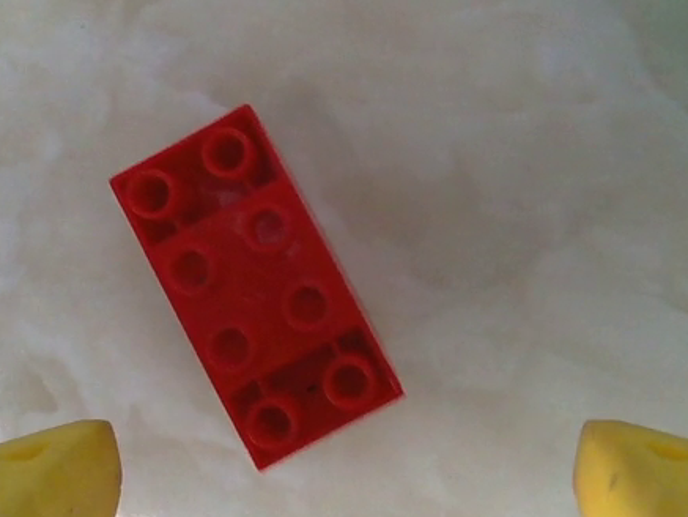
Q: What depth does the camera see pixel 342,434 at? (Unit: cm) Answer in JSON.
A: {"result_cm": 13.8}
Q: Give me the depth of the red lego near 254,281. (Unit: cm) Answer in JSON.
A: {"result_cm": 11.8}
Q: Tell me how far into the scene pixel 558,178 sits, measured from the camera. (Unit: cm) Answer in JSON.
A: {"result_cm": 13.4}
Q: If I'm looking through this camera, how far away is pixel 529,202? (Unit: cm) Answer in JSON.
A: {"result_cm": 13.5}
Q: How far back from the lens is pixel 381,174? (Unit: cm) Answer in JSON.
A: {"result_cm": 13.6}
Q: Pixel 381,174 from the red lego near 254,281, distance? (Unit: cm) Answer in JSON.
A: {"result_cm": 3.9}
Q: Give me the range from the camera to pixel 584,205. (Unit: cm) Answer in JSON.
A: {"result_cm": 13.4}
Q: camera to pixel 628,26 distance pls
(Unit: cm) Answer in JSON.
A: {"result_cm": 13.3}
